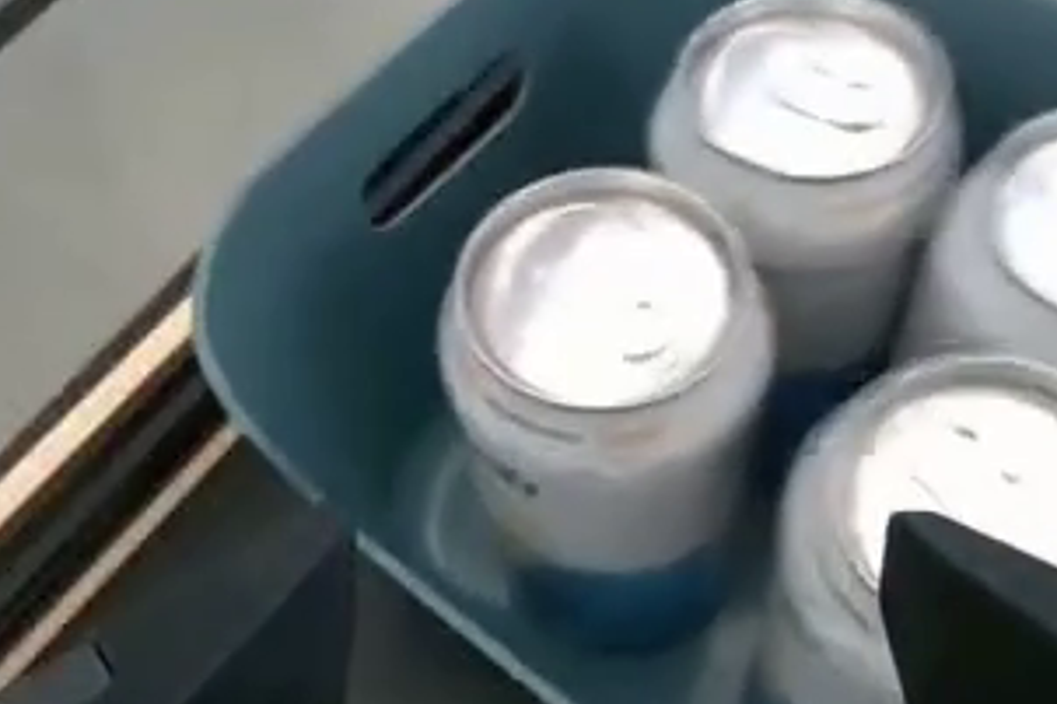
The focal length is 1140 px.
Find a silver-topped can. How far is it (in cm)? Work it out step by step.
Position in the image: (803, 113)
Edge pixels: (652, 112), (930, 227)
Size in the image = √((930 − 652)² + (227 − 112)²) = 301 px
Physical size ≈ 6.2 cm
Distance from the camera = focal length × physical size / size in the image = 1140 × 6.2 / 301 = 23.5 cm
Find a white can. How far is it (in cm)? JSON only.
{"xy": [974, 439], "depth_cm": 19.1}
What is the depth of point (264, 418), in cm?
23.4
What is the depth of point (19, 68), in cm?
167.6
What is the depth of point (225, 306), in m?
0.23
